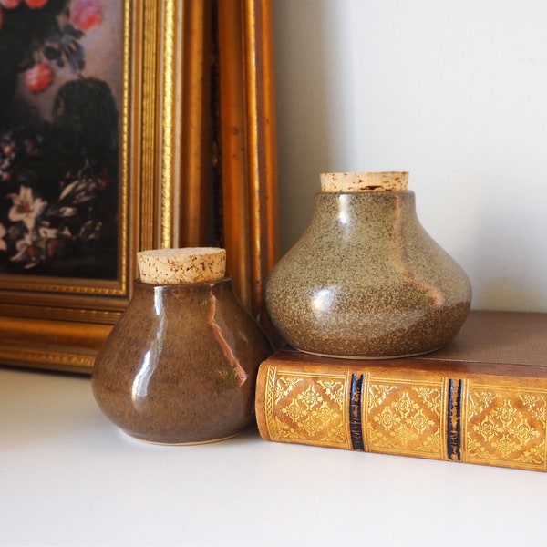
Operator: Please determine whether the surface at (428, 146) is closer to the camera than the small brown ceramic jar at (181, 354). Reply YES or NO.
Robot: NO
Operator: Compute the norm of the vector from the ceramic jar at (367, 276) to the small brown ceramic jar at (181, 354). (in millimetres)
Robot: 85 mm
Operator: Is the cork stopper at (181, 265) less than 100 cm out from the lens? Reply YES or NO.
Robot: YES
